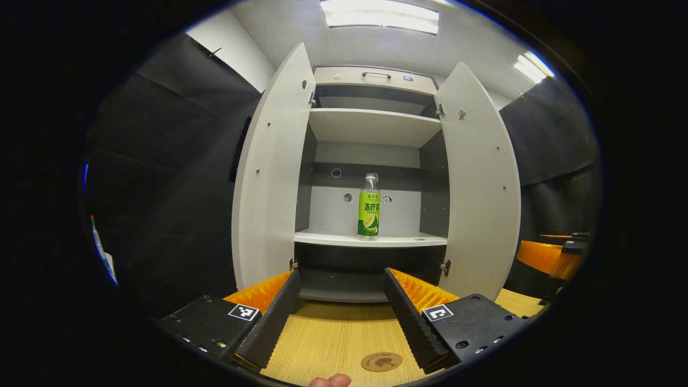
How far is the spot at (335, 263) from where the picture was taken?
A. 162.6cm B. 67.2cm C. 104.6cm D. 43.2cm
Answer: B. 67.2cm
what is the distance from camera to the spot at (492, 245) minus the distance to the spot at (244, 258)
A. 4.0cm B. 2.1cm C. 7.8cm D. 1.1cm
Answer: C. 7.8cm
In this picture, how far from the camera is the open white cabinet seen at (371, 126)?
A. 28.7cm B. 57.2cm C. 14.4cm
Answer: B. 57.2cm
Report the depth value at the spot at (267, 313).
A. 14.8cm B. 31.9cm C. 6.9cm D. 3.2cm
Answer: C. 6.9cm
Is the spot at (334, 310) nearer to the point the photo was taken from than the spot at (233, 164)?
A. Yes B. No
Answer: A. Yes
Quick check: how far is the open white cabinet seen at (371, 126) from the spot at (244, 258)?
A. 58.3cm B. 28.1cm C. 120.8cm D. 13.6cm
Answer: A. 58.3cm
